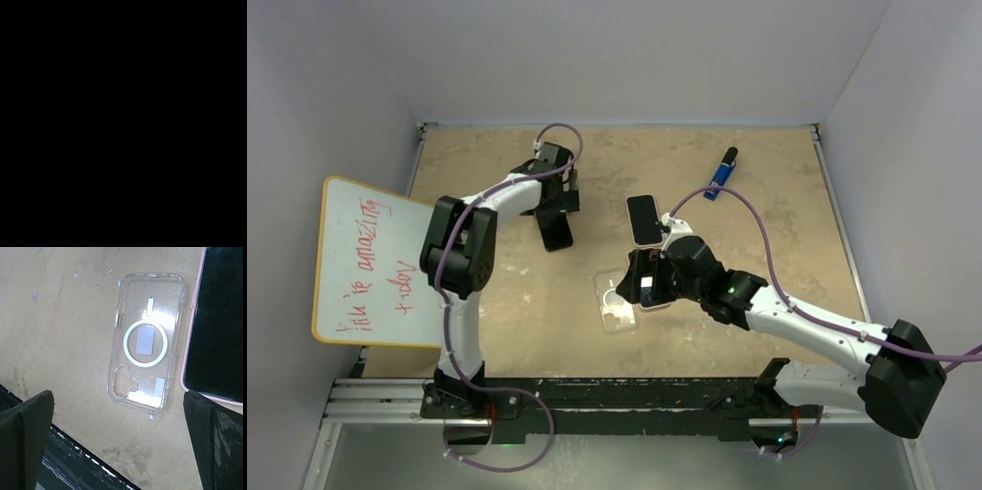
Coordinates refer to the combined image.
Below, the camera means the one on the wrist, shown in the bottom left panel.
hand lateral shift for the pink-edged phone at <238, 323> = 108mm to the right
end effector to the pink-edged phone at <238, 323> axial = 76mm
